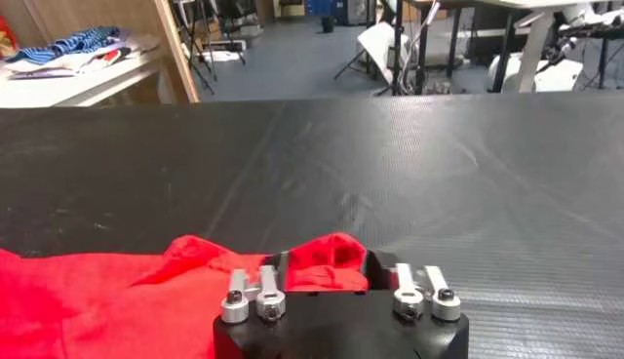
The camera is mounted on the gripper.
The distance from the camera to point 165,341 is 17.3 cm.
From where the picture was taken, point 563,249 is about 21.9 cm away.
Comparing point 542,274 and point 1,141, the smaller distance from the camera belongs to point 542,274.
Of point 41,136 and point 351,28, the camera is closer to point 41,136.
